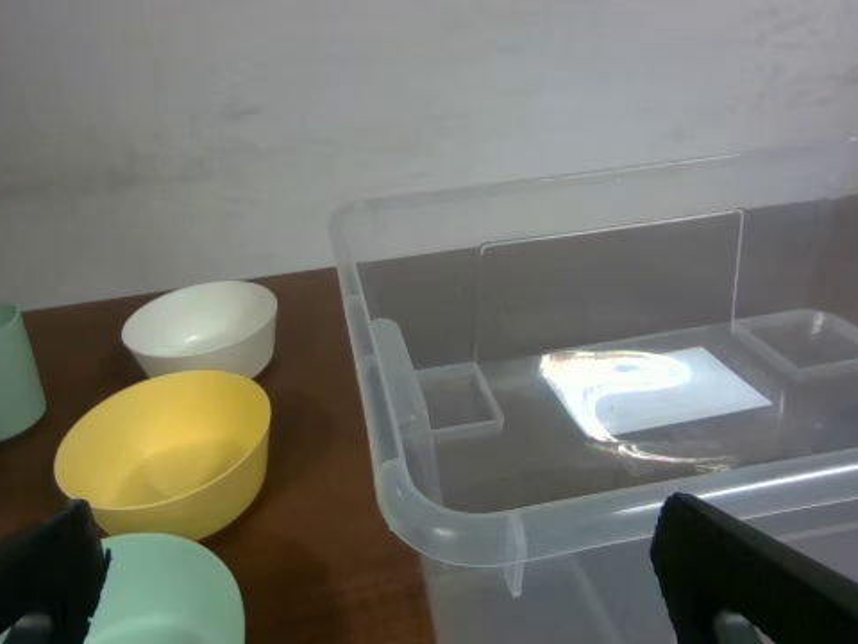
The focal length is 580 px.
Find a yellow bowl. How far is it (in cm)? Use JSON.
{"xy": [161, 455], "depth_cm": 37.3}
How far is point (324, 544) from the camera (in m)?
0.307
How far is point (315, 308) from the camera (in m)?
0.550
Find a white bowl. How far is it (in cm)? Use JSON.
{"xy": [201, 328], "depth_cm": 49.9}
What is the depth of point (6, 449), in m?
0.406
